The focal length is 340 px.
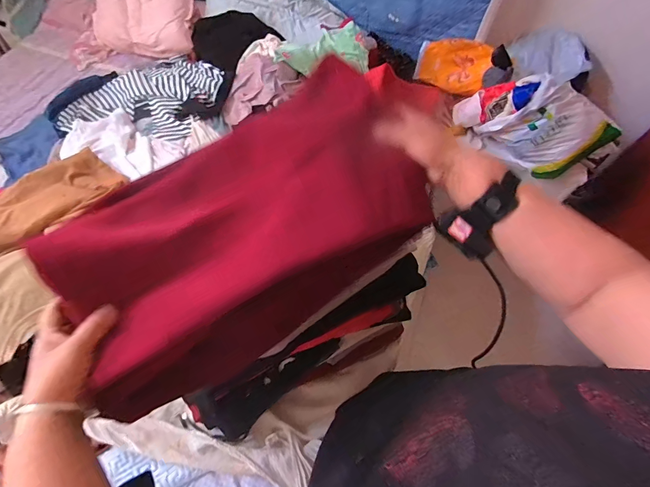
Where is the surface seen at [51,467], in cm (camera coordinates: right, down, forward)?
(-23.2, 19.0, 29.1)

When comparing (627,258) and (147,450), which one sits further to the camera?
(147,450)

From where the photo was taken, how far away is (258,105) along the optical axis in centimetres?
117.6

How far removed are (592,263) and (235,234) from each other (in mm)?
413

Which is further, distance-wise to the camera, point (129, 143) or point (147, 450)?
point (129, 143)

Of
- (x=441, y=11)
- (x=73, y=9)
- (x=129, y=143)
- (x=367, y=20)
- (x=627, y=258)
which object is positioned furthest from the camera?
(x=73, y=9)

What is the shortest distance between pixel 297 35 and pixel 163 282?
1.248 meters

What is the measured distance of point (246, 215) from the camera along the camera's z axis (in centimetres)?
45.8

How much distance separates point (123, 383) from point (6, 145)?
1260 mm

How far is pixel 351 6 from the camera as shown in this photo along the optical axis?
1.387m

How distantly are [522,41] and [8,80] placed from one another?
6.657 ft

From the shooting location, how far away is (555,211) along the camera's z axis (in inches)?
15.07

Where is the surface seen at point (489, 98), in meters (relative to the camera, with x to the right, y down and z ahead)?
(0.582, -0.516, 1.216)

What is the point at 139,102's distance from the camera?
46.67 inches

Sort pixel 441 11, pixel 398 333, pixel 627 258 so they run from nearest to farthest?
pixel 627 258 < pixel 398 333 < pixel 441 11

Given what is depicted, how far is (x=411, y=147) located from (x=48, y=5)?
7.224 feet

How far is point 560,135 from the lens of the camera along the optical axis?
1126mm

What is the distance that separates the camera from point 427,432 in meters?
0.272

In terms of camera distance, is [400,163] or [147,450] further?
[147,450]

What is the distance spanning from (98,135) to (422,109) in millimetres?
1079

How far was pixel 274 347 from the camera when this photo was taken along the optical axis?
627 millimetres

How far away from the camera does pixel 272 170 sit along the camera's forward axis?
445mm

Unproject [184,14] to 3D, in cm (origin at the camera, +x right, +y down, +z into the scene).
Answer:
(-56.7, -92.5, 138.3)
